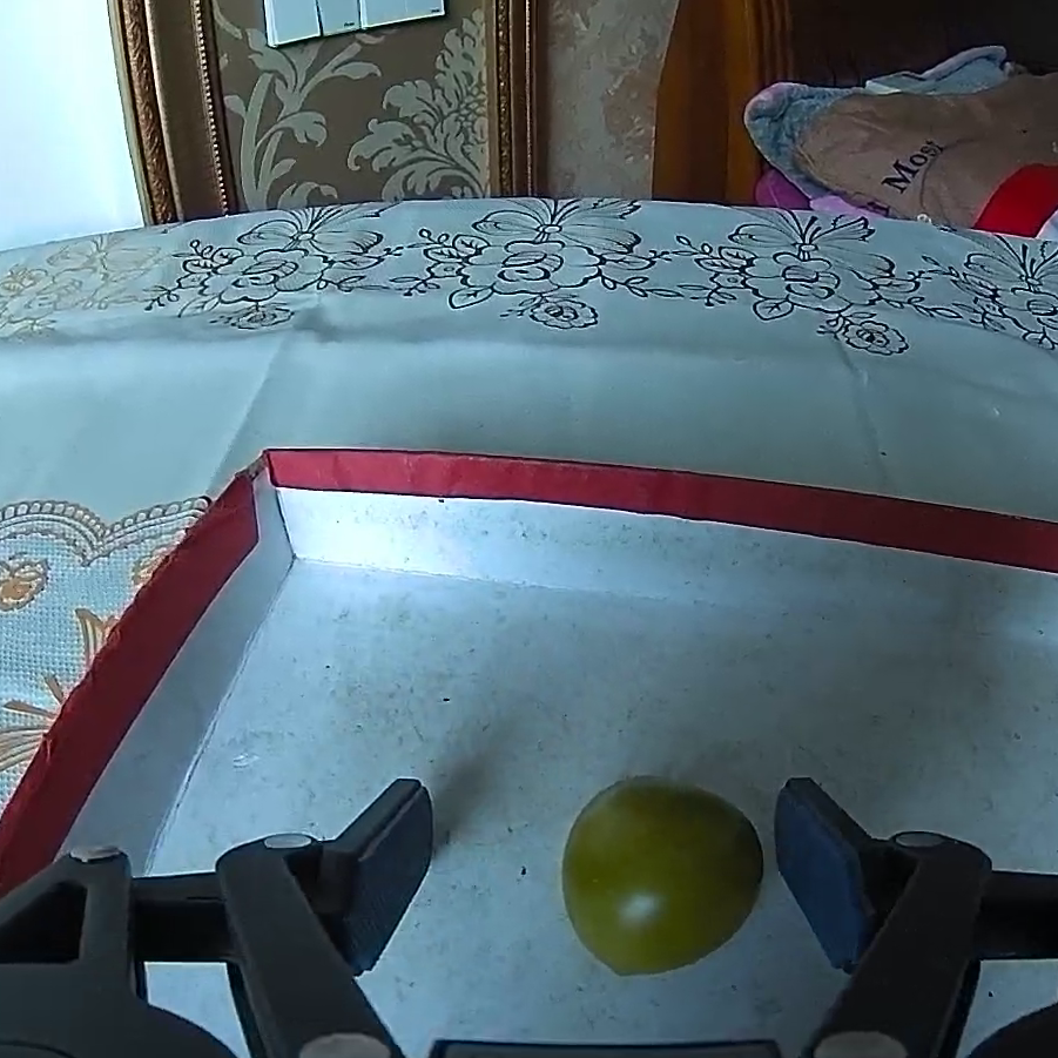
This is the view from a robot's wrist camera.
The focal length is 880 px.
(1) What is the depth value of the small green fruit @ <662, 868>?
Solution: 134 millimetres, roughly.
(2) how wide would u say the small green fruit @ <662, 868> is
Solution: 33 millimetres wide.
